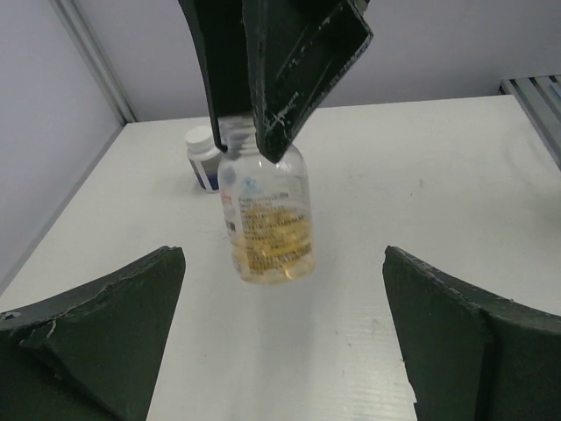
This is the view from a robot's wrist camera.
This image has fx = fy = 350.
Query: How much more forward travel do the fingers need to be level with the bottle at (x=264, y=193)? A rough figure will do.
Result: 0.04 m
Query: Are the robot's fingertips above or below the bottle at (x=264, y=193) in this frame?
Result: below
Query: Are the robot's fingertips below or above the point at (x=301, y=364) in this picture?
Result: above
